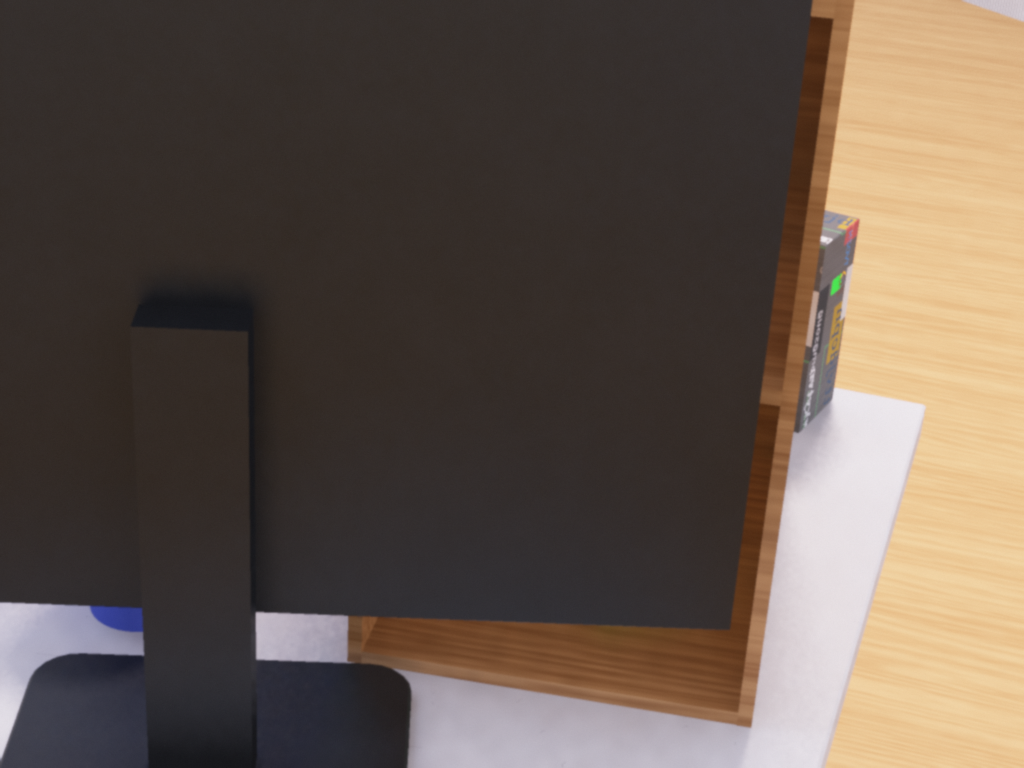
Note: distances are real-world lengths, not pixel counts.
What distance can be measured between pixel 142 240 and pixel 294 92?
0.344 feet

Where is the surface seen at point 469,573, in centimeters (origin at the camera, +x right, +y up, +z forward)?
(-2.2, -9.9, 97.8)

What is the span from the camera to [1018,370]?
2990 mm

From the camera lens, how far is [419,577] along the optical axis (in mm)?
979

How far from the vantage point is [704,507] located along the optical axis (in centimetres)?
96.2

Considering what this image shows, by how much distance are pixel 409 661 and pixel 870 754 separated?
43.73 inches

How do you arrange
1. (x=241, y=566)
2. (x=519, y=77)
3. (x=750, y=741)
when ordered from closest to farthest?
(x=519, y=77), (x=241, y=566), (x=750, y=741)

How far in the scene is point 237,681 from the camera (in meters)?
0.975

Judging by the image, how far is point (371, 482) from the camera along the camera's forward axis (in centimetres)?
95.2

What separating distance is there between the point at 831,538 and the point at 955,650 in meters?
1.077

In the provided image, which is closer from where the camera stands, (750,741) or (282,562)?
(282,562)

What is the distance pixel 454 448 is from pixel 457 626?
0.237m

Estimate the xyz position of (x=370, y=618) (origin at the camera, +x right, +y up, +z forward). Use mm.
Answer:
(-85, -142, 1134)

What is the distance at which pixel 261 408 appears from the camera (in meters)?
0.932

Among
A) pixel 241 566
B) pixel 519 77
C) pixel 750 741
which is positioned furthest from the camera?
pixel 750 741

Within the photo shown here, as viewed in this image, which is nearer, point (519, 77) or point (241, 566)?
point (519, 77)

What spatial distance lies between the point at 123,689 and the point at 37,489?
17.4 centimetres

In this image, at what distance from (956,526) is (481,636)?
1.538 meters

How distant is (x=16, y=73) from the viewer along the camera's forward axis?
2.792 feet

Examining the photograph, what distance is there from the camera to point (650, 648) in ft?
3.745

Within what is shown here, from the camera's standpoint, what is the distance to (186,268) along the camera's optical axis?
2.941 ft

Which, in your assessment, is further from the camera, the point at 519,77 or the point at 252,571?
the point at 252,571

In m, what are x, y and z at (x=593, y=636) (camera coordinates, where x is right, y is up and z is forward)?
(0.050, -0.155, 1.149)
